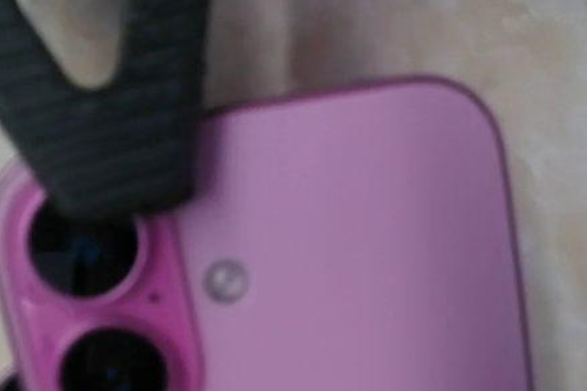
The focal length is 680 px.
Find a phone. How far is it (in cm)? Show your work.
Pixel: (301, 341)
Opposite edges: (11, 341), (520, 287)
Size in pixels = √((520 − 11)² + (341 − 287)²) = 512 px
Physical size ≈ 6.9 cm
Distance from the camera = focal length × physical size ÷ size in pixels = 680 × 6.9 ÷ 512 = 9.2 cm
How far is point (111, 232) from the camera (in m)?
0.08
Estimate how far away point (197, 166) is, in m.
0.08
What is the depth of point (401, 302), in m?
0.09
